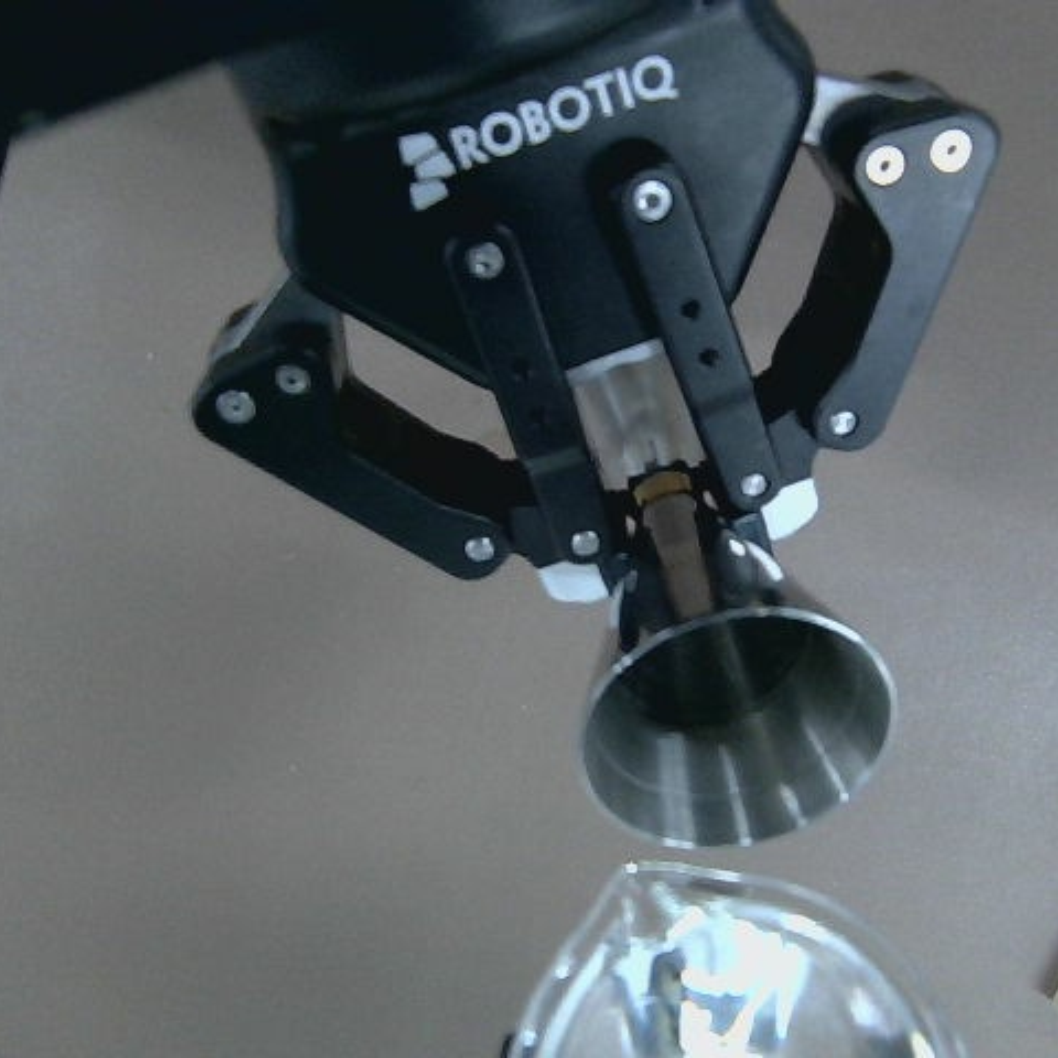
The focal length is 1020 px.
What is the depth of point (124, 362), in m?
0.326
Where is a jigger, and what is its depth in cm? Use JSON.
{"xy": [737, 728], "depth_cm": 17.3}
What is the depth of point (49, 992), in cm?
39.3
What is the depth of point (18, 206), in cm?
31.0
